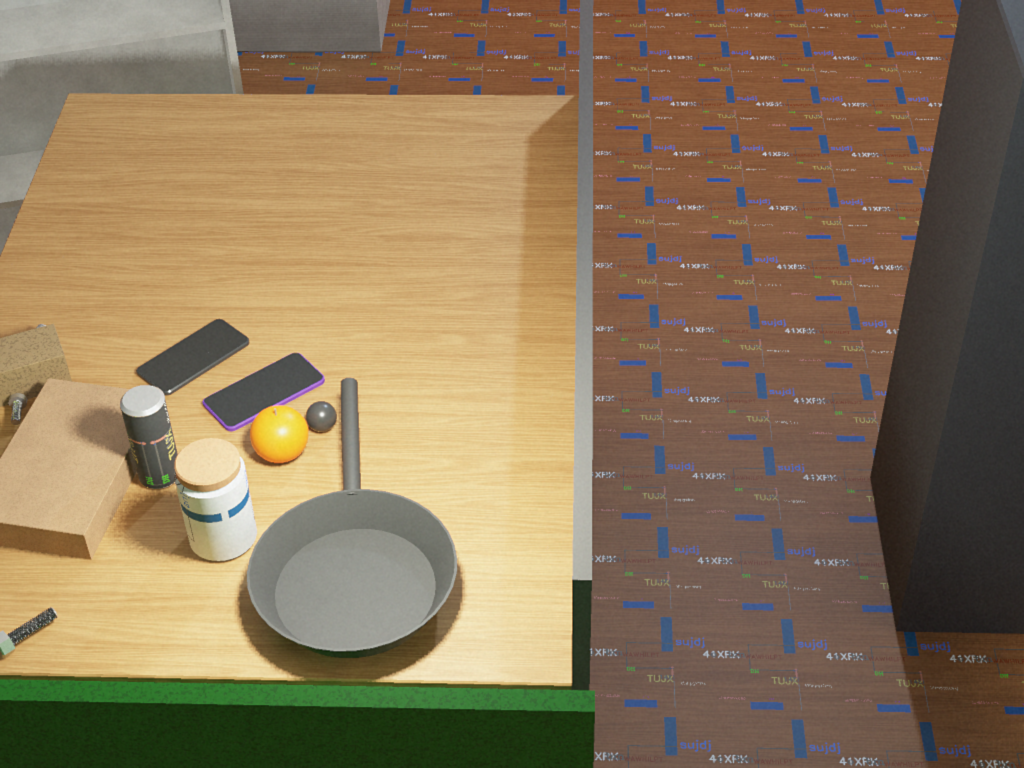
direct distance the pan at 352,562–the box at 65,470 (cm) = 37
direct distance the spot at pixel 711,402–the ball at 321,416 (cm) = 121
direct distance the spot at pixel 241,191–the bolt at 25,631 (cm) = 85
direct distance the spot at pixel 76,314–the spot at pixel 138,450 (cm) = 37
